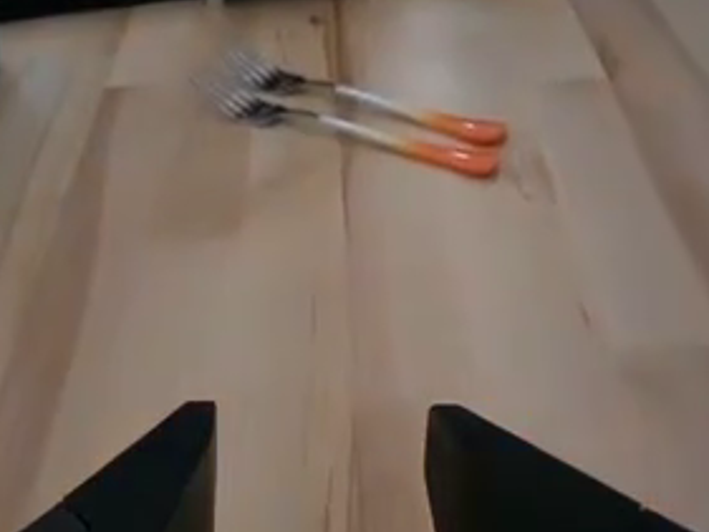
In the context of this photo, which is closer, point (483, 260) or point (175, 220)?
point (483, 260)

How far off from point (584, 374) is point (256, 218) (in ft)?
0.527

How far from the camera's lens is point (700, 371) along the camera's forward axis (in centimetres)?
29.2

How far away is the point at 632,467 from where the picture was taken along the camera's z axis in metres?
0.265

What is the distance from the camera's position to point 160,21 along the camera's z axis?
543 mm

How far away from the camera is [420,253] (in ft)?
1.144

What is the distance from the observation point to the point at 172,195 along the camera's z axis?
15.52 inches

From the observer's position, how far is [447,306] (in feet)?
1.064

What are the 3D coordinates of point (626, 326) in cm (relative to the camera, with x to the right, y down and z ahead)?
(9.8, 2.2, 31.0)

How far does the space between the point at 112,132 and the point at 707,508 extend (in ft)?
1.108

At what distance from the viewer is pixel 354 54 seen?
484 millimetres

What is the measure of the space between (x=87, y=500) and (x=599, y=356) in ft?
0.834

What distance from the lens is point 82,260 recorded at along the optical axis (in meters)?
0.361

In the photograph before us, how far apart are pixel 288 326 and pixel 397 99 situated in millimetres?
171

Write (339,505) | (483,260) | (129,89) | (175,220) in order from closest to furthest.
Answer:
(339,505)
(483,260)
(175,220)
(129,89)

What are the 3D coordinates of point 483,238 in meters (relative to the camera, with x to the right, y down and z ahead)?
(0.053, -0.011, 0.353)

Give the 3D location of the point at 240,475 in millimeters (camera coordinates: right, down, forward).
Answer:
(-39, 70, 270)

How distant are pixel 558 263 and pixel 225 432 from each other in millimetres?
150

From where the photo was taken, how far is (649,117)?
0.412 metres

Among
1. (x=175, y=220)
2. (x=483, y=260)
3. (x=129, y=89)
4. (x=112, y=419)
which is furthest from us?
(x=129, y=89)

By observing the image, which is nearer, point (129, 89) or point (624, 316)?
point (624, 316)

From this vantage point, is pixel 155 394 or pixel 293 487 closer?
pixel 293 487

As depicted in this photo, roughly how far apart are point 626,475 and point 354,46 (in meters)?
0.313
